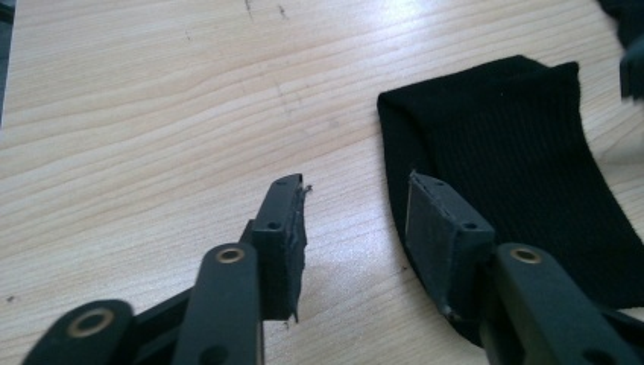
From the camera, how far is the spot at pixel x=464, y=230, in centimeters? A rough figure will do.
7
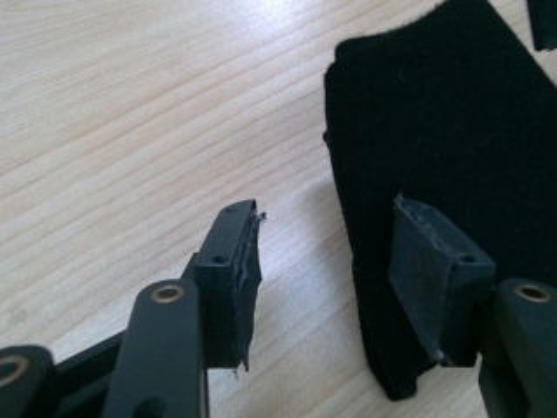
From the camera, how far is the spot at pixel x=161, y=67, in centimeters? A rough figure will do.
18
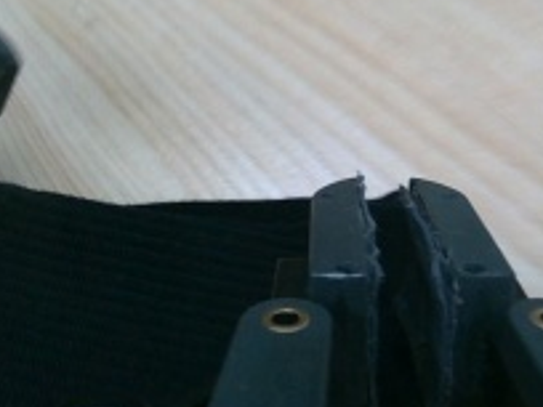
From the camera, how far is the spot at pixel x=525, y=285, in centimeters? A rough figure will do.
14
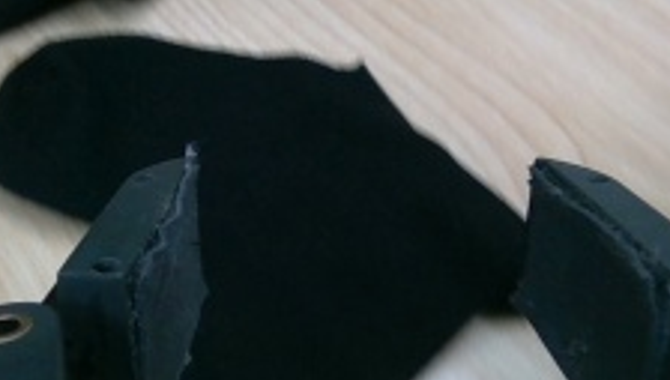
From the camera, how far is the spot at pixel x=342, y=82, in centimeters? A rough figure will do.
23
